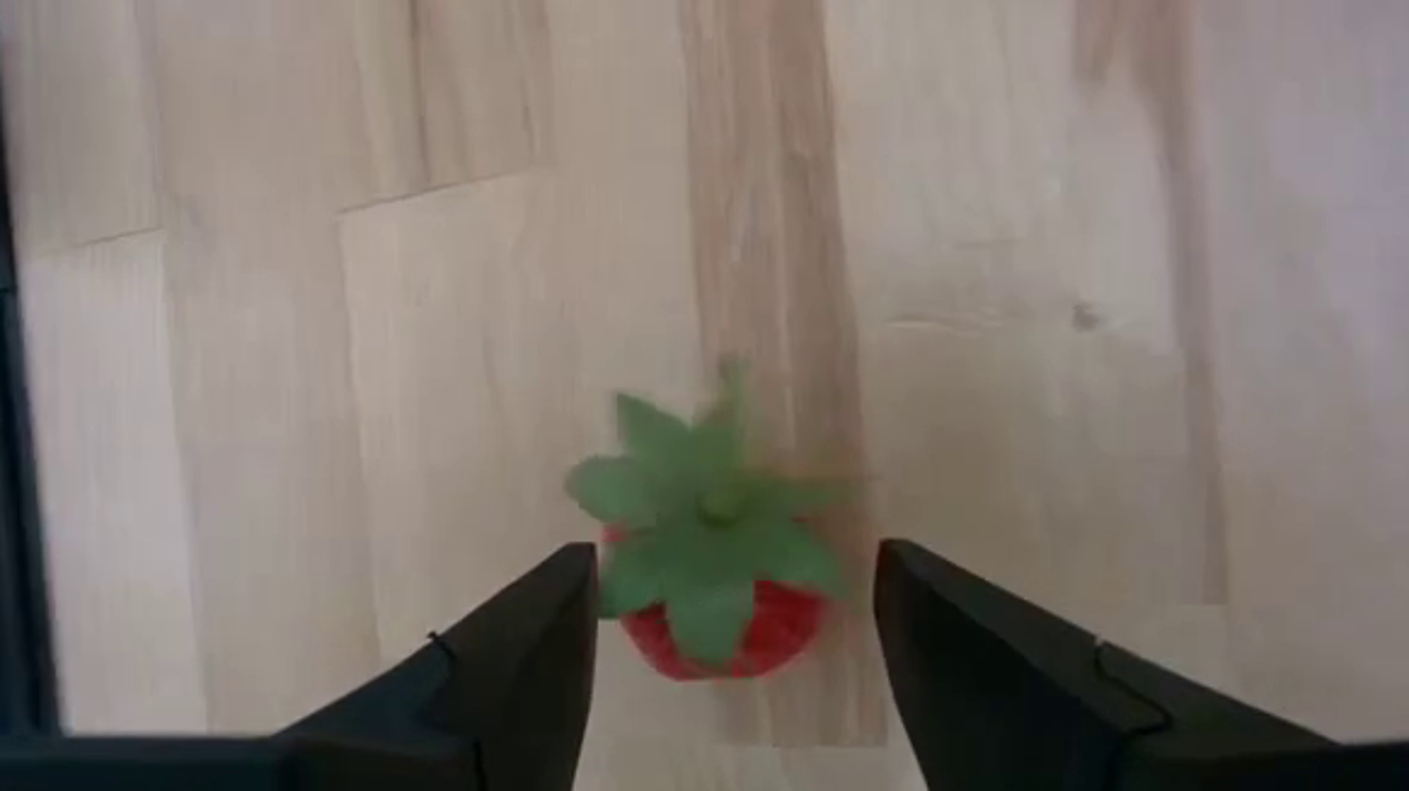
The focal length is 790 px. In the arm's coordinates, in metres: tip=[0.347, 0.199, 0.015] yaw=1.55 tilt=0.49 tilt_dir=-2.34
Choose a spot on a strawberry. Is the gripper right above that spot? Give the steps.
Strawberry: at (705, 581)
Going straight down, the gripper lands at: (740, 568)
Error right in the image ≈ -0.005 m
Error up in the image ≈ -0.002 m
Image right, in the arm's axes = (cos(yaw), sin(yaw)) = (cos(1.55), sin(1.55)) = (0.021, 1.000)
Image up, in the arm's axes = (-sin(yaw), cos(yaw)) = (-1.000, 0.021)
Move = error right × image right + error up × image up = -0.005 × (0.021, 1.000) + (-0.002) × (-1.000, 0.021) = (0.002, -0.005) m
Target = tip + move = (0.347, 0.199) + (0.002, -0.005) = (0.349, 0.194) m
Distance to move = √(0.002² + (-0.005)²) = 0.005 m
Lined up (within 0.02 m)? 0.005 < 0.02, so yes
